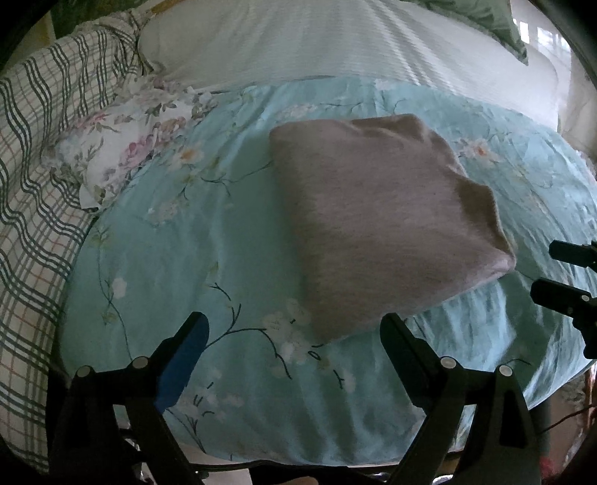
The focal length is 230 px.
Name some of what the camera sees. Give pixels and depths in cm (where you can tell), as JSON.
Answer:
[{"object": "green-and-white checked blanket", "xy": [34, 157]}, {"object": "white floral pillowcase", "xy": [116, 149], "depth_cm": 34.6}, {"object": "white ribbed quilt", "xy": [336, 41]}]

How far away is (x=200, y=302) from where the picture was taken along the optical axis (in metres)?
0.207

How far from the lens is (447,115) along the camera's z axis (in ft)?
1.088

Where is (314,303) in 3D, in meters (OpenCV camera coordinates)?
(0.016, 0.039, 0.172)

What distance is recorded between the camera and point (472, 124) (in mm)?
316

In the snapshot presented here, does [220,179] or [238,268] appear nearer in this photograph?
[238,268]

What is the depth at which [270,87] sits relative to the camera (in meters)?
0.454

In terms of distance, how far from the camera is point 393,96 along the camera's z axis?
38.1cm

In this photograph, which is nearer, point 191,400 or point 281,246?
point 191,400

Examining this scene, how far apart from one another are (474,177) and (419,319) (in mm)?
250

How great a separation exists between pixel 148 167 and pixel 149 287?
0.293 meters

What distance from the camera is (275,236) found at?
9.43 inches

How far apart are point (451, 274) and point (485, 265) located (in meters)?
0.043

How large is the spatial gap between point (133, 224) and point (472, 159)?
553 mm

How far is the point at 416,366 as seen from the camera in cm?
6.9

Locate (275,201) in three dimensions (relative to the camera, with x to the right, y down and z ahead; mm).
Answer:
(-21, -60, 269)

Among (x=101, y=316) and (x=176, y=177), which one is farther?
(x=176, y=177)

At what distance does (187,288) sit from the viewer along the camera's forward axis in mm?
219
